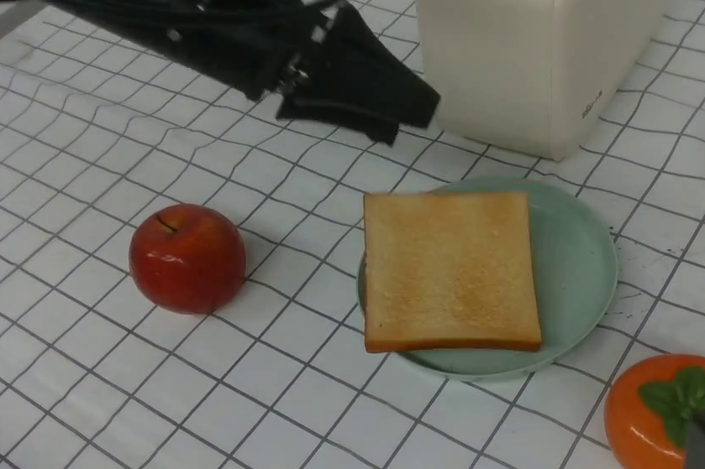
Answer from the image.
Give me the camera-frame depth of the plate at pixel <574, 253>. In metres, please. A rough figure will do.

0.56 metres, roughly.

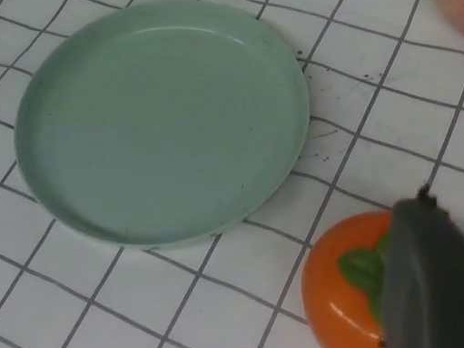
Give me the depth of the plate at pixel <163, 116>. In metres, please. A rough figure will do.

0.53 metres, roughly.

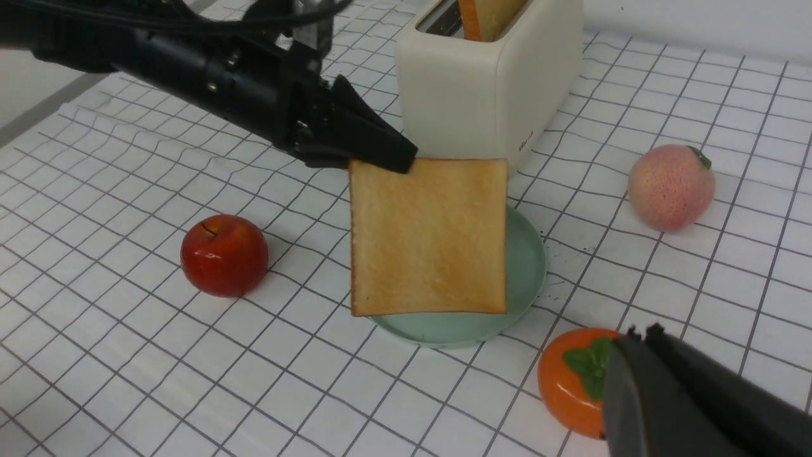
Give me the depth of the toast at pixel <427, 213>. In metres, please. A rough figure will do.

0.43 metres, roughly.

